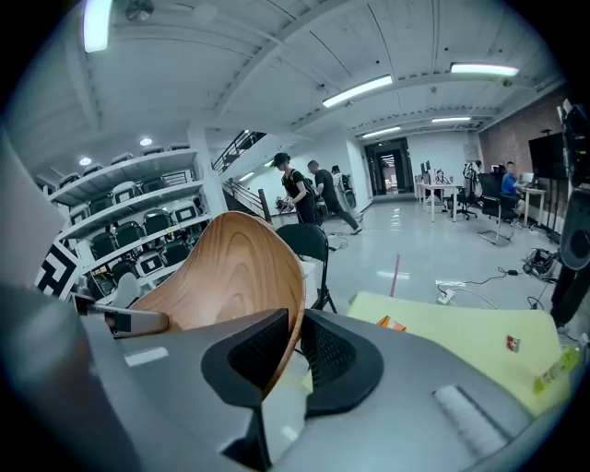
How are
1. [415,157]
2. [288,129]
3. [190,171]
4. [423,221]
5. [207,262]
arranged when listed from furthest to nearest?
[415,157] > [288,129] > [423,221] > [190,171] > [207,262]

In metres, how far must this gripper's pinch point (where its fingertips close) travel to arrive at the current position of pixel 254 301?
0.066

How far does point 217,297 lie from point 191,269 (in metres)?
0.067

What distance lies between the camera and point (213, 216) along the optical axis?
60.97 inches

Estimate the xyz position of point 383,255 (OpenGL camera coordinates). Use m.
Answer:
(1.170, -0.205, -1.667)

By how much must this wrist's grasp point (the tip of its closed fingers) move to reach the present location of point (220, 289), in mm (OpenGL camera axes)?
(-112, -24, -93)

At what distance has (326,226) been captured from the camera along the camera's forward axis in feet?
12.256

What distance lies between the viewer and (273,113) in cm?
239.0

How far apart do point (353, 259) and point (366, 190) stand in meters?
4.106

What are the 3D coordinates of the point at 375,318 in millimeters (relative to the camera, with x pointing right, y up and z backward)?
(322, -315, -474)

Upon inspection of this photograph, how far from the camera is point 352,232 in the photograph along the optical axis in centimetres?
276.7

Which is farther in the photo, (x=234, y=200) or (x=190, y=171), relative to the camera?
(x=234, y=200)

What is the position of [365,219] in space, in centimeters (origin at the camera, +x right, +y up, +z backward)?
(185.8, 54.7, -346.9)

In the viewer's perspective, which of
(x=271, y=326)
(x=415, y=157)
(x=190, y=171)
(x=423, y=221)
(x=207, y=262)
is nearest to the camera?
(x=271, y=326)

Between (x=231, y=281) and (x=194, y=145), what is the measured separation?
2.464 metres

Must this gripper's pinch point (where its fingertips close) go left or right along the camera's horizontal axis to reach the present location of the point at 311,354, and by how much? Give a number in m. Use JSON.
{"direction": "right", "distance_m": 0.019}

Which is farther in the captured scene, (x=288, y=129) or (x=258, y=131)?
(x=288, y=129)

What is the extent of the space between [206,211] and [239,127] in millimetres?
1805

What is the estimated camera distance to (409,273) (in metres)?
1.195

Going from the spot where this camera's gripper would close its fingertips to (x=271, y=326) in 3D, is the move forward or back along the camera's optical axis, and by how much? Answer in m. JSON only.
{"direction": "back", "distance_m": 0.024}

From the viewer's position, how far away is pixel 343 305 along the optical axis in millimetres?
1117

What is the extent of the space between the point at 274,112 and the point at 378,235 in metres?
3.284

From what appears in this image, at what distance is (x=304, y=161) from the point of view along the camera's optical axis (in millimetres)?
4466

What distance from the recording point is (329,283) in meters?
1.470

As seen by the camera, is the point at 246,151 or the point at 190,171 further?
the point at 246,151

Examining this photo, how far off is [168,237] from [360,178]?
209.47 inches

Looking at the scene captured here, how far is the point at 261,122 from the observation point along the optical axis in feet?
8.108
